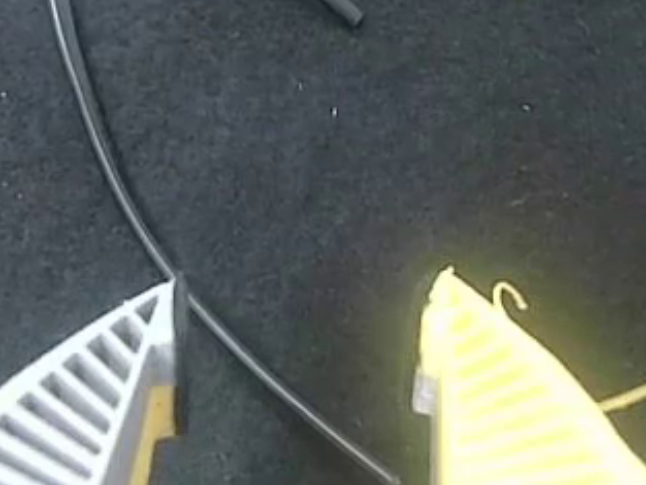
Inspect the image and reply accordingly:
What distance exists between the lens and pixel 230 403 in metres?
0.176

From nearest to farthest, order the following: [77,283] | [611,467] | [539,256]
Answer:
[611,467]
[77,283]
[539,256]

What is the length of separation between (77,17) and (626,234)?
12.6cm

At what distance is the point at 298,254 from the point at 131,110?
4.6cm

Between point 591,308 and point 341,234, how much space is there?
5.4 centimetres

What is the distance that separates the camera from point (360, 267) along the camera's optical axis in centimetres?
19.0

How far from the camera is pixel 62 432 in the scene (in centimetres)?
10.1

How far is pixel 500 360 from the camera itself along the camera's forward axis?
115 millimetres

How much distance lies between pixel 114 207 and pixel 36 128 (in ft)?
0.075

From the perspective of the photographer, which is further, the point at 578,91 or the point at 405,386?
the point at 578,91

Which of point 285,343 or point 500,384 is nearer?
point 500,384

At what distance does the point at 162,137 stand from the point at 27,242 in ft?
0.113

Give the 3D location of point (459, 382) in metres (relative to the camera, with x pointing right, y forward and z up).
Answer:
(0.016, 0.113, -0.016)

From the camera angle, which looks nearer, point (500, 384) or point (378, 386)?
point (500, 384)

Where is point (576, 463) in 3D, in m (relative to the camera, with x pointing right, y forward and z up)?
(0.025, 0.098, -0.022)

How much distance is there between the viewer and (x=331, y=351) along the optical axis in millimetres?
184

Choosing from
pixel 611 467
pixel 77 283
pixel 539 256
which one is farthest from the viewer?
pixel 539 256

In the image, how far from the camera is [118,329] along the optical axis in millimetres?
120

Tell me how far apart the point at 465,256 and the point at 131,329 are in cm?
9.3

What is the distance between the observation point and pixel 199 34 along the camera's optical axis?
0.200 m

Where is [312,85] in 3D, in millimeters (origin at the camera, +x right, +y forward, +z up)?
(-2, 202, 34)

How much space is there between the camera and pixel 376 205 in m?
0.196

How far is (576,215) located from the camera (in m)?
0.204
